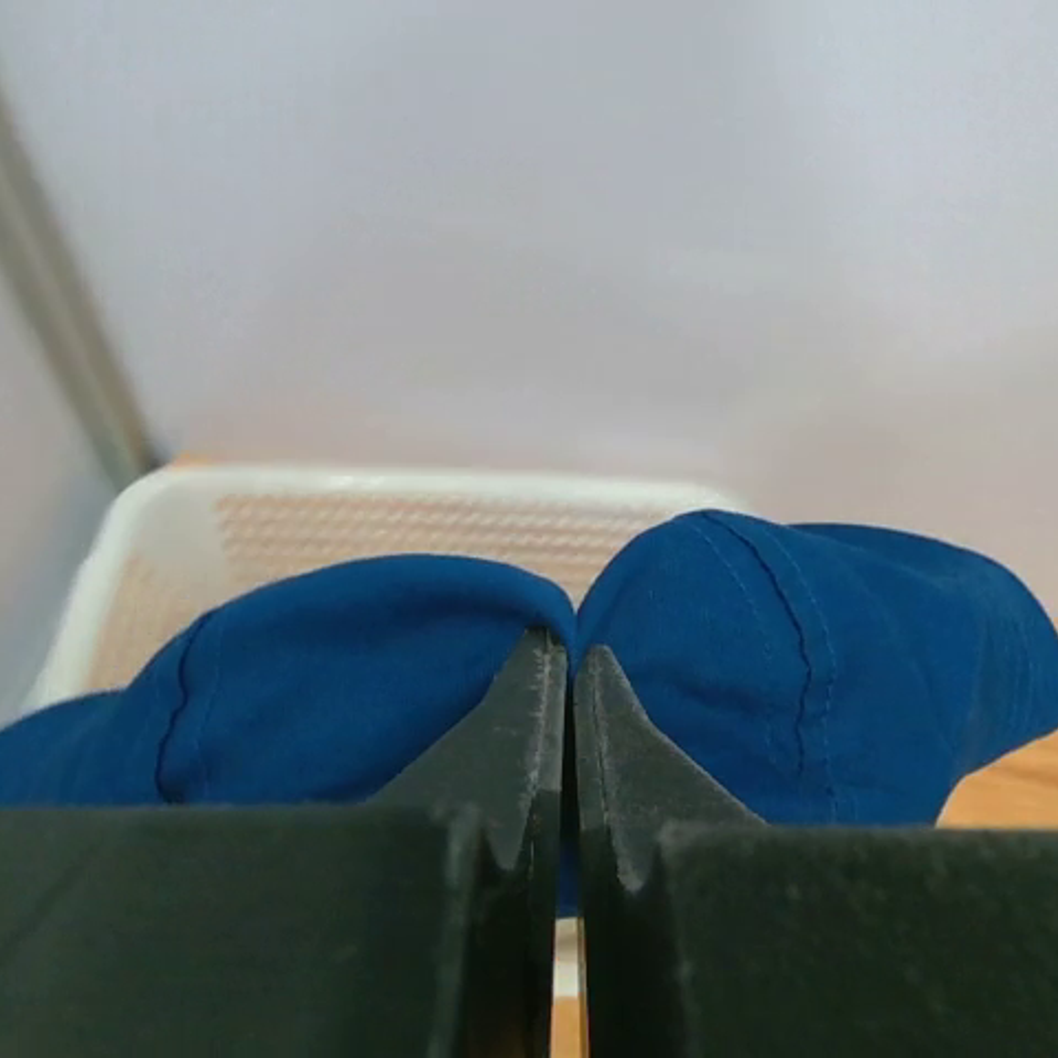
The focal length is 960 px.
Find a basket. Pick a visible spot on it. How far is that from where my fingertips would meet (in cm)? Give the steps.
Where the fingertips would meet: pixel (572, 657), depth: about 14.9 cm
Basket: pixel (212, 530), depth: about 53.6 cm
Forward = object depth - fingertip depth = 53.6 - 14.9 = 38.7 cm
Right of the fingertips: about -20.5 cm
Down from the fingertips: about -2.3 cm
Distance = sqrt(forward^2 + right^2 + down^2) = sqrt(38.7^2 + (-20.5)^2 + (-2.3)^2) = 43.9 cm
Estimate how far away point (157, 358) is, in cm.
57.8
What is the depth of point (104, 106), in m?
0.440
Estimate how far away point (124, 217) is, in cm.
49.1
